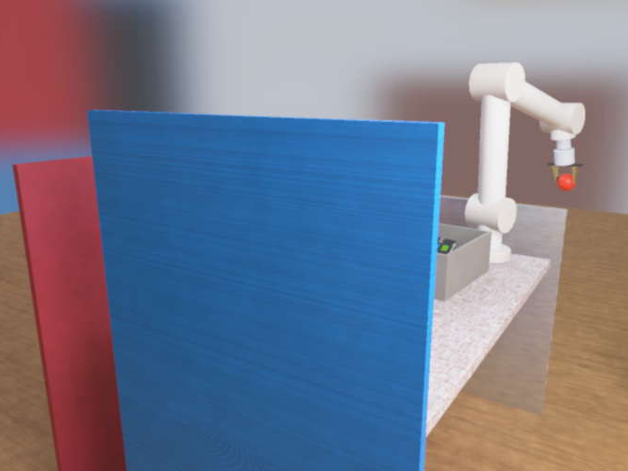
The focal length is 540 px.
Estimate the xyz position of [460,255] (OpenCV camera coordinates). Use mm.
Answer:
(377, 52, 1370)

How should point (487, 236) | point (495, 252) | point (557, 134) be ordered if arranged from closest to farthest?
point (487, 236) → point (495, 252) → point (557, 134)

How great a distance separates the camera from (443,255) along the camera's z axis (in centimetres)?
131.4

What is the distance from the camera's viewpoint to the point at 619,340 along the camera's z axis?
2512 millimetres

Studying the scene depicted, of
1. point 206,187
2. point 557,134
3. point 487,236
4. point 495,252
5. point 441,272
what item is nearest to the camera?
point 206,187

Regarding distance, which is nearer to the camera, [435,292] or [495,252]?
[435,292]

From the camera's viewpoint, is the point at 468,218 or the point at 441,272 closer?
the point at 441,272

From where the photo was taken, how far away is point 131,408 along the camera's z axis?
1228mm

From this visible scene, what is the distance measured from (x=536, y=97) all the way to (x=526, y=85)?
0.251ft

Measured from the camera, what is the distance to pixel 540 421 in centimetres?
189.8

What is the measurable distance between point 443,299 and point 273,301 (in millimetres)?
582

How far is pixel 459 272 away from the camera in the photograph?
138.3cm

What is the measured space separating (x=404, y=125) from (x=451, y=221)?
51.70 inches

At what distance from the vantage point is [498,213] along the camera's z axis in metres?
1.577

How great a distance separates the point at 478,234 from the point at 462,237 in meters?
0.052

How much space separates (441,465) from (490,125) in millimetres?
1062

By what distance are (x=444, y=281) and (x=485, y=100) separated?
0.572 metres

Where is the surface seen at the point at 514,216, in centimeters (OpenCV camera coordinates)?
(62.1, -5.9, 164.0)

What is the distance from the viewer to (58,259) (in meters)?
1.388

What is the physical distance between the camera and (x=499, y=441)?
70.68 inches

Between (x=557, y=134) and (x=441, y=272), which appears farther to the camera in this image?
(x=557, y=134)

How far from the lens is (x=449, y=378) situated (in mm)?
978

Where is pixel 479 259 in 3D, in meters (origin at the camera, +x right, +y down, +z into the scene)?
(0.466, 0.067, 1.490)
